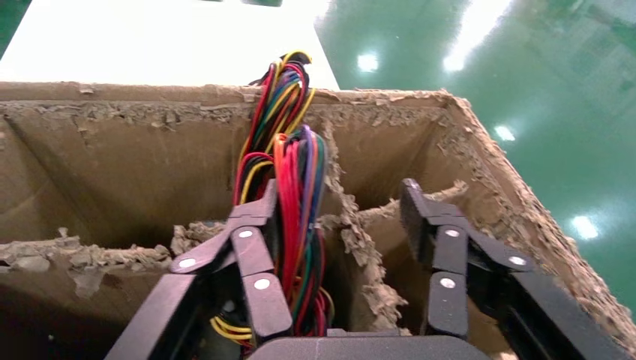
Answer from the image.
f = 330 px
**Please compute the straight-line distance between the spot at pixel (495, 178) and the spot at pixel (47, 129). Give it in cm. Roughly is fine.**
It comes to 26cm.

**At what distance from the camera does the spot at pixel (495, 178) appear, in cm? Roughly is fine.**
It's about 20cm away.

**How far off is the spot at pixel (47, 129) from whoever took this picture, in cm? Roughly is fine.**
Somewhere near 18cm.

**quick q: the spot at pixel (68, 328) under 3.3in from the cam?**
no

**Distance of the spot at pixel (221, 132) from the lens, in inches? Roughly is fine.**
Its depth is about 8in.

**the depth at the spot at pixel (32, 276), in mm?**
It's 143mm away.

